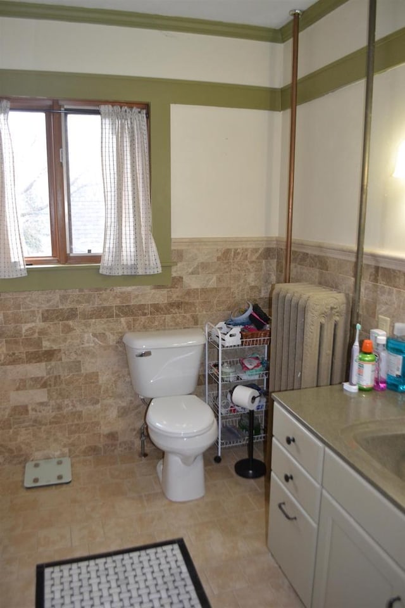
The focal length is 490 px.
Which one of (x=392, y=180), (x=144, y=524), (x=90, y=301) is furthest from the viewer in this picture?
(x=90, y=301)

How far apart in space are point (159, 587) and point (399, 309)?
1.52 meters

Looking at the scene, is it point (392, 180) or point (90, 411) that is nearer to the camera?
point (392, 180)

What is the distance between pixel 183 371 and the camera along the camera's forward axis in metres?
2.85

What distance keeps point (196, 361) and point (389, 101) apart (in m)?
1.66

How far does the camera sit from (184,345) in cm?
281

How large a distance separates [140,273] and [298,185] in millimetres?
1044

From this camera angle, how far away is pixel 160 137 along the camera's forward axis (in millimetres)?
2789

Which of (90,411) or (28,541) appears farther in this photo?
(90,411)

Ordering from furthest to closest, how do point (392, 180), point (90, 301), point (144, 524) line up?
1. point (90, 301)
2. point (144, 524)
3. point (392, 180)

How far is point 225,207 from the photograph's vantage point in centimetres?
299

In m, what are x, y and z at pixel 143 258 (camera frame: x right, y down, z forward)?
(-0.34, -0.26, 2.82)

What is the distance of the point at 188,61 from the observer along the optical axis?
2.78 metres

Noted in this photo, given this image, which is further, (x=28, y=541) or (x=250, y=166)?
(x=250, y=166)

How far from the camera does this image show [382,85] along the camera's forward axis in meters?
2.05

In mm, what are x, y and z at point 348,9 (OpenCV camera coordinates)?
(679, -1363, 2262)

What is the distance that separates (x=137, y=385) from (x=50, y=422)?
58 cm

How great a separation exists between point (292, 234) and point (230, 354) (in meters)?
0.84

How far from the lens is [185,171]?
9.45 ft

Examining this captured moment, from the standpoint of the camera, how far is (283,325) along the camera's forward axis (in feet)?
8.23

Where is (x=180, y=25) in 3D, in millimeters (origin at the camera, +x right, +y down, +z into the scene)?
(-121, -1547, 2707)

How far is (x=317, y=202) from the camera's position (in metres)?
2.62

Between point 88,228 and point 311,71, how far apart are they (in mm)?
1499
